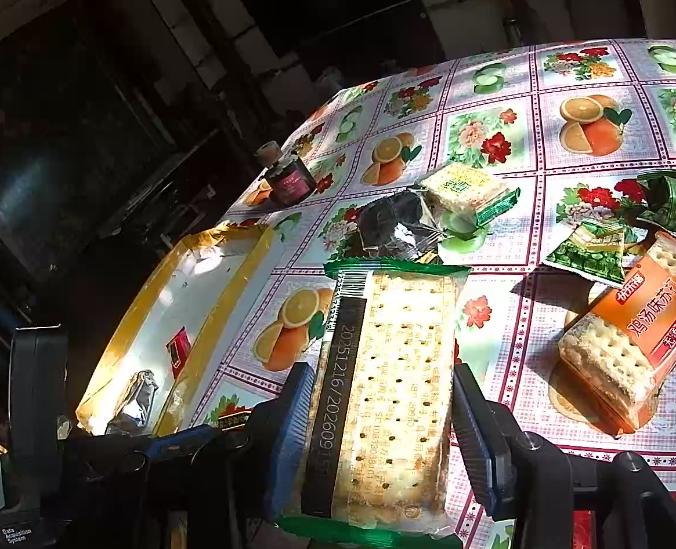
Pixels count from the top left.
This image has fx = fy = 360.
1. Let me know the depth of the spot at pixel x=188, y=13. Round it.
234 centimeters
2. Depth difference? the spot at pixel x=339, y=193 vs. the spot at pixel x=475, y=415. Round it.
37 centimeters
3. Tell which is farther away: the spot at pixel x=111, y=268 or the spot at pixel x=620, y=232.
the spot at pixel x=111, y=268
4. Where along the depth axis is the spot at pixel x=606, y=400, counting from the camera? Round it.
13 centimeters
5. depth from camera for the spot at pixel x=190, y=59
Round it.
264 centimeters
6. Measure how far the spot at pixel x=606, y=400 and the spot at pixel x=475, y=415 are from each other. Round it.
11 centimeters
